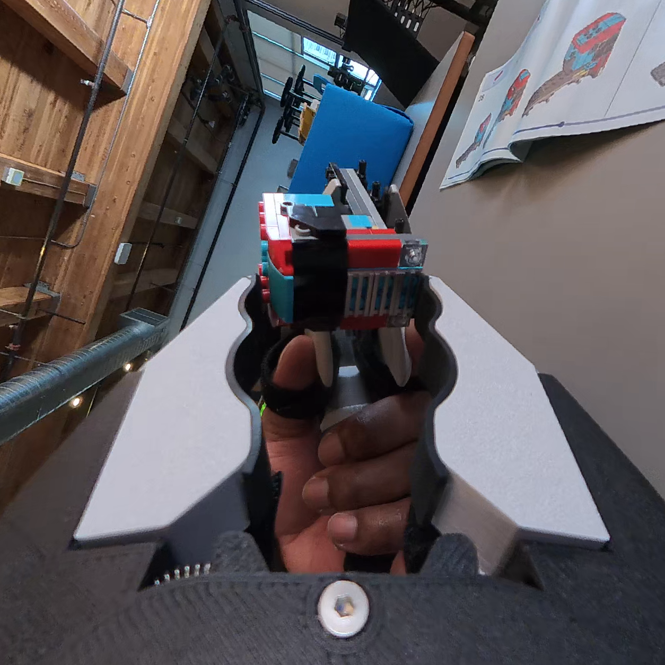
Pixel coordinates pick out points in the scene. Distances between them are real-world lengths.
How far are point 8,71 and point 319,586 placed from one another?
177.91 inches

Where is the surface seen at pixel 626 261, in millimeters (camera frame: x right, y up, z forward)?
(121, 29, 171)

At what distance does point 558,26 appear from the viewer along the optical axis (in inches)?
11.30

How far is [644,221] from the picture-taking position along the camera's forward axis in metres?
0.17

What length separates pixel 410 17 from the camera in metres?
2.32

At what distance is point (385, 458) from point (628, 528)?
125 millimetres

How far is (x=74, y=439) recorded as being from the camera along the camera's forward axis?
0.08 meters

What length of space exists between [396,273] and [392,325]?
0.068ft

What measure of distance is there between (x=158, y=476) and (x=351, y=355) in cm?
17.4

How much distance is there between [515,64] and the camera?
35.0 cm

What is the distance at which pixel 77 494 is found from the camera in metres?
0.07

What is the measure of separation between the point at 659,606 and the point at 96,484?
0.08 meters

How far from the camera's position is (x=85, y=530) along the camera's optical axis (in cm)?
6.4

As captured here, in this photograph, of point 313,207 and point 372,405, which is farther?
point 372,405

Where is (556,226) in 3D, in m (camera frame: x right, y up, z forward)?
(0.124, 0.059, 0.229)

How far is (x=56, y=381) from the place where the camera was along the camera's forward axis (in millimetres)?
3848

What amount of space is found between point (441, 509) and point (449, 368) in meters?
0.03

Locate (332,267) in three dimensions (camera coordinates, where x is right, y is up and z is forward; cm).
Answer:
(0.0, 1.9, 12.0)

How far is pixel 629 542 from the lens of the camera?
62 millimetres
